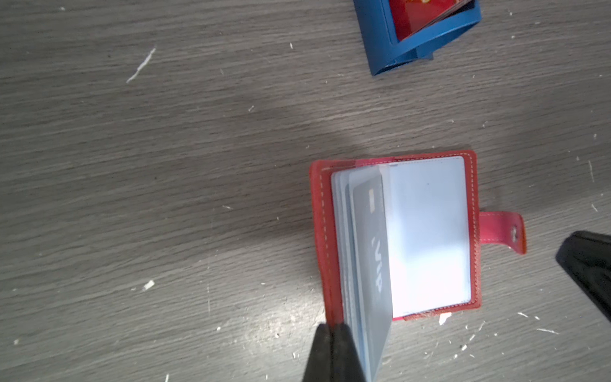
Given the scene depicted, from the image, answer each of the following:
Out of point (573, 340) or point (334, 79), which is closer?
point (334, 79)

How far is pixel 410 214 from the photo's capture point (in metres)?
0.163

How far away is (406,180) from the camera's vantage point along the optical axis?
6.40 inches

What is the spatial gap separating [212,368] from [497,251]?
0.206 metres

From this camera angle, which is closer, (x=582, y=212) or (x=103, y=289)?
(x=103, y=289)

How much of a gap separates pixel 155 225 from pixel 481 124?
21.6 centimetres

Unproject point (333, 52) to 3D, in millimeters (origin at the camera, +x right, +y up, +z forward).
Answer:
(18, 79, 158)

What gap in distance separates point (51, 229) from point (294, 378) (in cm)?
16.1

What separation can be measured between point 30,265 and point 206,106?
123mm

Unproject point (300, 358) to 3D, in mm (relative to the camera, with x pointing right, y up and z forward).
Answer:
(-2, -102, 165)

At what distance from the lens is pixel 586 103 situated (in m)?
0.173

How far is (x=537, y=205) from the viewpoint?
0.569ft

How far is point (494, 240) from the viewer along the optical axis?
16.2 centimetres

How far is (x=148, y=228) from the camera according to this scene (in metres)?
0.155

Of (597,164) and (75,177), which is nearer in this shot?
(75,177)

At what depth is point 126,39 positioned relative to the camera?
15.0 centimetres

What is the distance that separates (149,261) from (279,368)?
100 millimetres

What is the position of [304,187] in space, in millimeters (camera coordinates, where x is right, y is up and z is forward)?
(1, 2, 160)

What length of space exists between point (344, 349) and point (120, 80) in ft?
0.550

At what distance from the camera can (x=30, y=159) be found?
14.9cm

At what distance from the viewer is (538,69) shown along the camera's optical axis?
169mm
